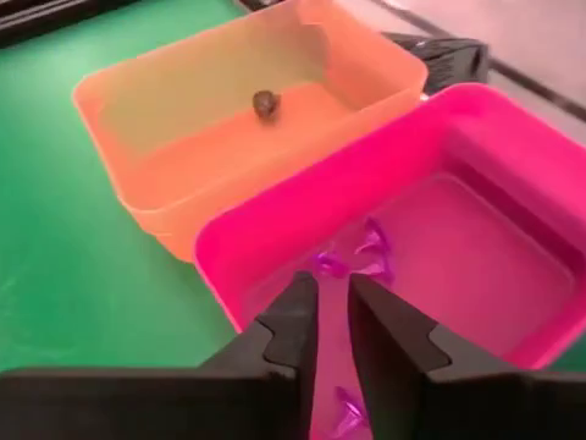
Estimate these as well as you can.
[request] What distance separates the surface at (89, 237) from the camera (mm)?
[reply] The camera is 264mm from the surface at (89, 237).
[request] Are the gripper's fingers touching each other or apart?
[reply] The gripper's fingers are apart, with a narrow gap between them.
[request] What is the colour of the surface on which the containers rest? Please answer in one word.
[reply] Green
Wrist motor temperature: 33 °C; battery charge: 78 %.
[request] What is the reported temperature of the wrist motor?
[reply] The reported wrist motor temperature is 33 °C.
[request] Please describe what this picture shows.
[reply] Dark gripper fingers are positioned over a pink bin holding small purple objects, beside an orange bin containing a small dark object, on a green surface.
